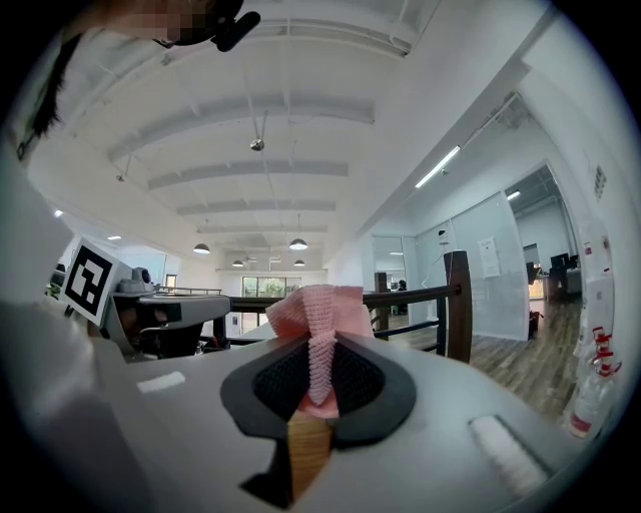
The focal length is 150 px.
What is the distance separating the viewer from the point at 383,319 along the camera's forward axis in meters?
2.34

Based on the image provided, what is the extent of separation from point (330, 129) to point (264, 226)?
4231 millimetres

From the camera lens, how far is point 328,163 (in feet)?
10.89

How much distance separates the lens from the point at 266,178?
3.54m

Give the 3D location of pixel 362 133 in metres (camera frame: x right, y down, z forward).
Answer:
(0.807, -2.423, 2.428)

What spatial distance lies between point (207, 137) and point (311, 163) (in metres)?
2.39

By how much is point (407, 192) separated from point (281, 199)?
3674 millimetres

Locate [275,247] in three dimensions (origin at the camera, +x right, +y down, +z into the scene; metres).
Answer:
(-2.108, -0.434, 6.914)

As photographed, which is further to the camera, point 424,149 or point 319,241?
point 319,241

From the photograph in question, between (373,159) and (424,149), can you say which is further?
(373,159)

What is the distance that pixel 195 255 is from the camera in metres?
5.66

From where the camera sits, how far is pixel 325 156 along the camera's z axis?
3113mm

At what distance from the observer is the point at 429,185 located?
3.21 metres

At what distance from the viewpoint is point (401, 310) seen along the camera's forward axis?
4649 millimetres

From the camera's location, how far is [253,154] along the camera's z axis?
2.88 m

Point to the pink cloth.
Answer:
(317, 331)

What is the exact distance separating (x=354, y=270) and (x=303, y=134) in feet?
11.24

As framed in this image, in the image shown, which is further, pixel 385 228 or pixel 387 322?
pixel 385 228
